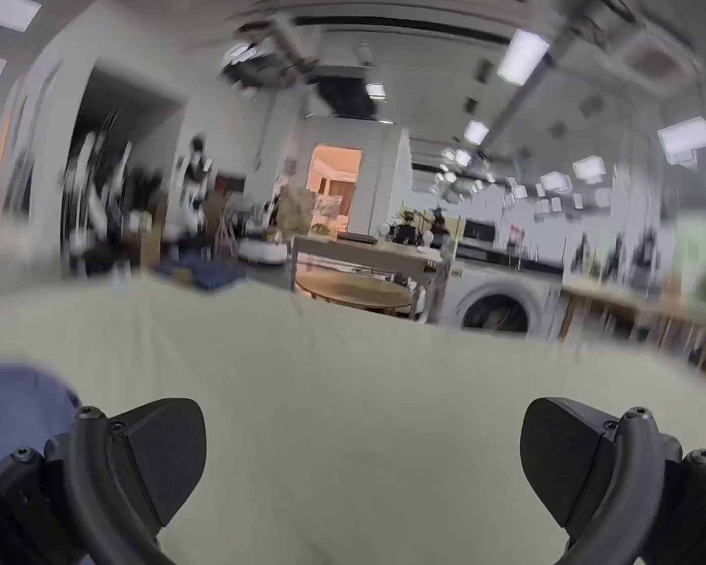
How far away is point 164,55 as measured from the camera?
2.776 meters

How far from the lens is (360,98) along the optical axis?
475.9cm

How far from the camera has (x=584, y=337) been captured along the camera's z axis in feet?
9.199

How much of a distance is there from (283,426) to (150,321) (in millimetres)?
398

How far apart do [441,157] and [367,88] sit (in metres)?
3.478

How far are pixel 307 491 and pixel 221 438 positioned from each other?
5.01 inches

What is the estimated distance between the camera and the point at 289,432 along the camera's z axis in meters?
0.347

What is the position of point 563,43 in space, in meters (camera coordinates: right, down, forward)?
(2.630, -2.919, 2.045)

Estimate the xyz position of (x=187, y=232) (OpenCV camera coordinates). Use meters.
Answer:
(-2.036, -0.583, 3.135)

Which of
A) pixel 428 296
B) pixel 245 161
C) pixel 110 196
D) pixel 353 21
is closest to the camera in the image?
pixel 428 296

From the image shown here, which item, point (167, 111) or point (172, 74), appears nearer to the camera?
point (172, 74)

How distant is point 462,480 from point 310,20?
5.023 metres

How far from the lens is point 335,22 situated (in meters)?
3.033

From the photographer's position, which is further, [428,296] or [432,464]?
[428,296]

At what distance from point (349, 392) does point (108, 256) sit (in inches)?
101.53

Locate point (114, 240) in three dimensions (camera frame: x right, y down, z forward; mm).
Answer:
(-2206, -343, 2048)

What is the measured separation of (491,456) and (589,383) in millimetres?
429

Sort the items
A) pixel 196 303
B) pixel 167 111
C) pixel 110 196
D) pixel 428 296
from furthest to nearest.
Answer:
pixel 167 111 > pixel 110 196 > pixel 428 296 > pixel 196 303

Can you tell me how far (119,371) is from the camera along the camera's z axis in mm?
349

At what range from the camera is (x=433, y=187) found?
7428 mm

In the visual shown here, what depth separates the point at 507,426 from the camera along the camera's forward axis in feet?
1.294

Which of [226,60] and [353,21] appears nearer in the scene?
[353,21]

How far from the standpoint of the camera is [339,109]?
5.452 metres
